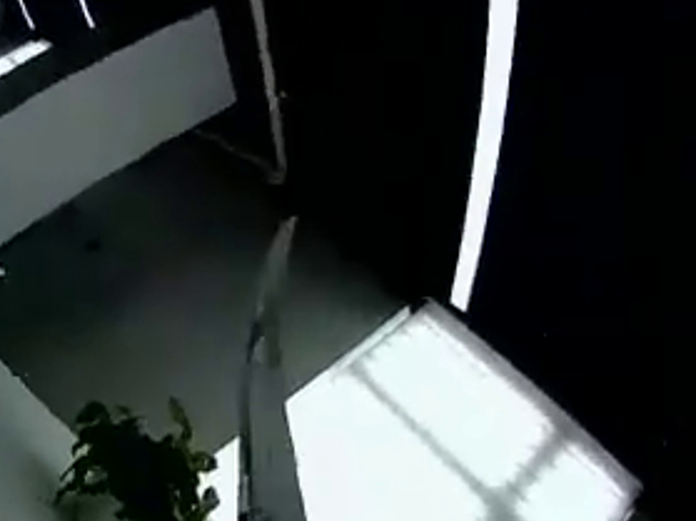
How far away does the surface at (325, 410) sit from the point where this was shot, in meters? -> 2.728
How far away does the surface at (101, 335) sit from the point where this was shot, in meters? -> 2.903
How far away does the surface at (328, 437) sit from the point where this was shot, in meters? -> 2.619
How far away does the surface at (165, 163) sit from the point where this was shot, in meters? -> 3.936
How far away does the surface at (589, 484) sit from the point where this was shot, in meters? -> 2.398
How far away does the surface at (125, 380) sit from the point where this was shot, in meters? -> 2.733
